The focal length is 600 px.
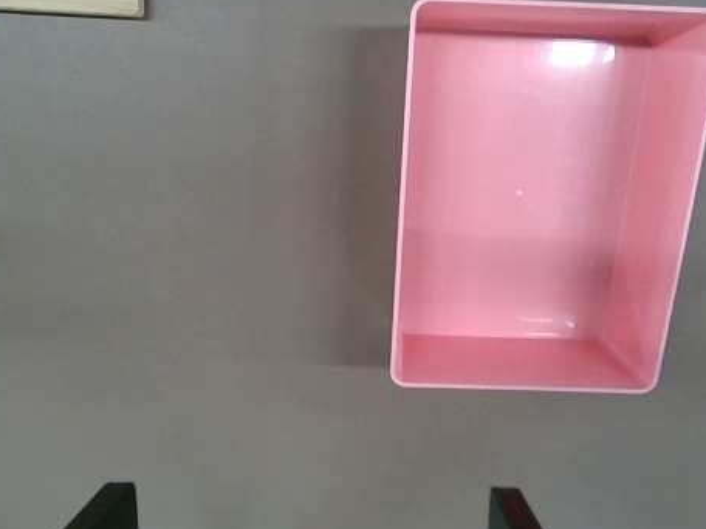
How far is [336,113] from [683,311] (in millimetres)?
409

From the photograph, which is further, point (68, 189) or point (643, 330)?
point (68, 189)

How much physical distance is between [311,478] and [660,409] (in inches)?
15.45

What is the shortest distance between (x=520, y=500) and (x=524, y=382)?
42.0 centimetres

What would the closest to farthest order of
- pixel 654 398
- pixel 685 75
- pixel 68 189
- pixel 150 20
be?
pixel 685 75 → pixel 150 20 → pixel 68 189 → pixel 654 398

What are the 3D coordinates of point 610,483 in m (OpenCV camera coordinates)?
(0.294, 0.250, 0.670)

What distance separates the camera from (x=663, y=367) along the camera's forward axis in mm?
631

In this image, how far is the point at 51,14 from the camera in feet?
1.791

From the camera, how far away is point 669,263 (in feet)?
1.662

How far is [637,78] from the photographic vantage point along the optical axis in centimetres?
55.6

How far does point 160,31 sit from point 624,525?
72.7cm

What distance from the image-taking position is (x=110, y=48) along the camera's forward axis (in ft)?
1.808

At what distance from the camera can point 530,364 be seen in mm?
570

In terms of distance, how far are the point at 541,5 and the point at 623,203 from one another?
0.224 metres

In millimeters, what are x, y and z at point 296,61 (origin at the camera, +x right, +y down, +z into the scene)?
(-52, -186, 554)

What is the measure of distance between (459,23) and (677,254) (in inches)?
10.68

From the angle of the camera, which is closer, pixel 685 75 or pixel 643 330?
pixel 685 75

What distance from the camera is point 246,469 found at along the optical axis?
66.8 centimetres

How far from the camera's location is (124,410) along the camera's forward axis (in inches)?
25.53

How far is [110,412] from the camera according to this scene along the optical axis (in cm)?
64.9

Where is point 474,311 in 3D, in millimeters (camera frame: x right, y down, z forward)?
(126, 49, 619)

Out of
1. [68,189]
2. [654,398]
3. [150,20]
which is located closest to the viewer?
[150,20]
